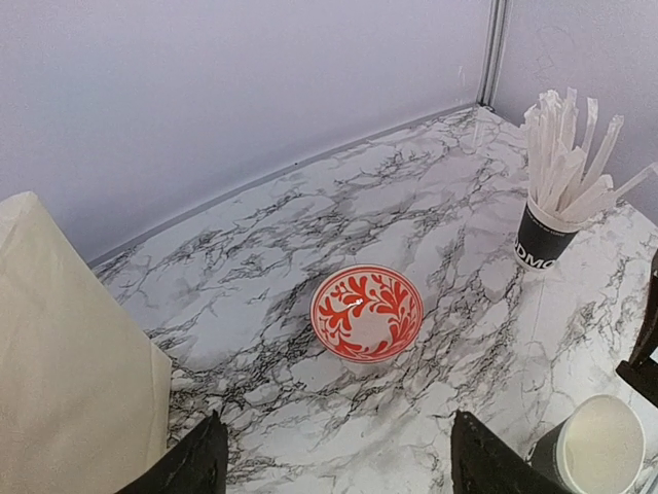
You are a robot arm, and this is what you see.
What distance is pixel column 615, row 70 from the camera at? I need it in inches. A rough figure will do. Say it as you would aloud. Nineteen inches
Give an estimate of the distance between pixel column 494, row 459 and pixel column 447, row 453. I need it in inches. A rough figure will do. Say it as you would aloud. Eleven inches
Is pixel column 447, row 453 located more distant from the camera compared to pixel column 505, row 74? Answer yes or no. No
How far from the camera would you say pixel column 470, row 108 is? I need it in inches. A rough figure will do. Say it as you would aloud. Twenty-nine inches
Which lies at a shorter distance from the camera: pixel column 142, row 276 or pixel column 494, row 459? Pixel column 494, row 459
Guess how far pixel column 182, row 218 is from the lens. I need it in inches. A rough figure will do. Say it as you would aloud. Twenty-one inches
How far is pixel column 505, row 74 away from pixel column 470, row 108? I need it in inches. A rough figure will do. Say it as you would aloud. Six inches
